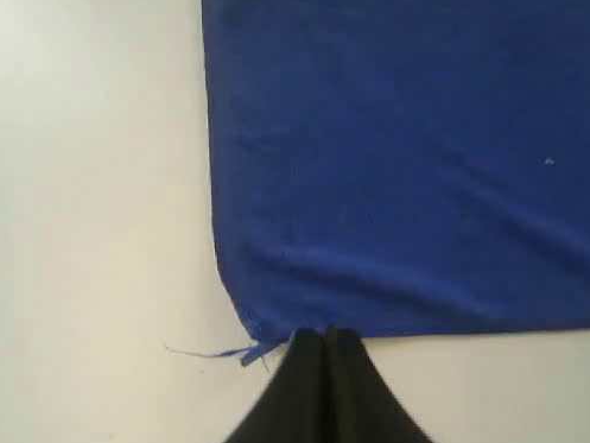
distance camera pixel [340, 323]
33.1 centimetres
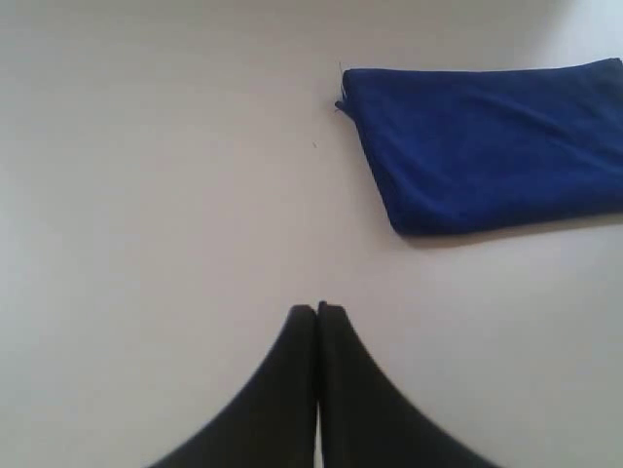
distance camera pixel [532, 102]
44.3 centimetres
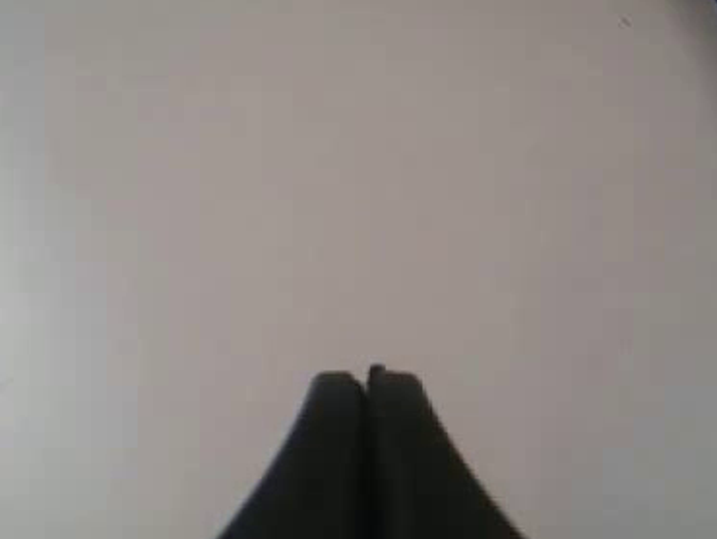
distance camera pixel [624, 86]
36.3 centimetres
